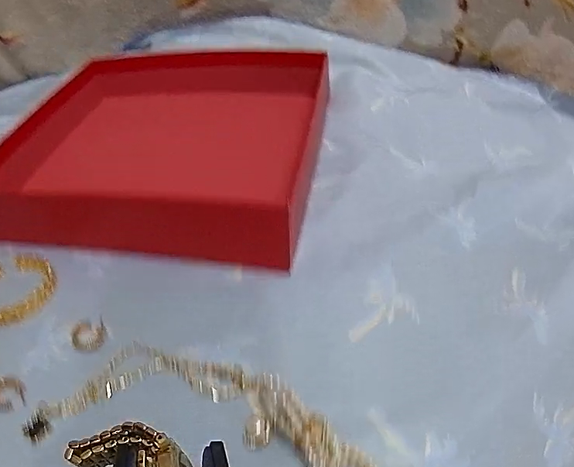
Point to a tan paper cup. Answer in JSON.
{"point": null}

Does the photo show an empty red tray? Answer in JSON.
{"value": true}

